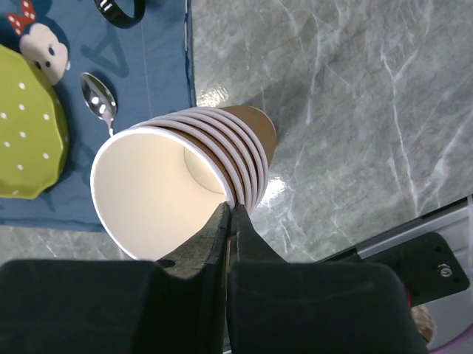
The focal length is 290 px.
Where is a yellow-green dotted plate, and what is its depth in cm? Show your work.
Location: (33, 125)
Endpoints: (33, 66), (33, 198)
Apparent size = 198 − 66 = 132 px
Physical size ≈ 16.2 cm
Distance = focal length × physical size / apparent size = 290 × 16.2 / 132 = 35.6 cm
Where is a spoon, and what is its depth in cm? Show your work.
Location: (99, 99)
Endpoints: (90, 109), (111, 93)
Apparent size = √((111 − 90)² + (109 − 93)²) = 26 px
Physical size ≈ 2.9 cm
Distance = focal length × physical size / apparent size = 290 × 2.9 / 26 = 32.3 cm
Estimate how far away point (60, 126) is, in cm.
32.8
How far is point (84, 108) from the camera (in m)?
0.331
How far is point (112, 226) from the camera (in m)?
0.171
